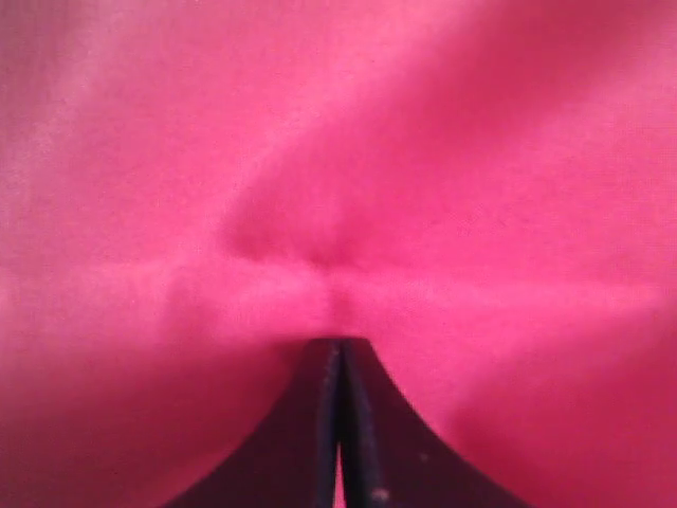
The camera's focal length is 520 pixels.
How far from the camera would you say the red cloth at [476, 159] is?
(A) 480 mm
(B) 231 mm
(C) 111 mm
(C)

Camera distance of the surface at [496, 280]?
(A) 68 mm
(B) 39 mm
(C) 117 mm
(C)

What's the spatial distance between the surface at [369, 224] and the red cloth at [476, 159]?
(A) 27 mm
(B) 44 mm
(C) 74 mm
(A)

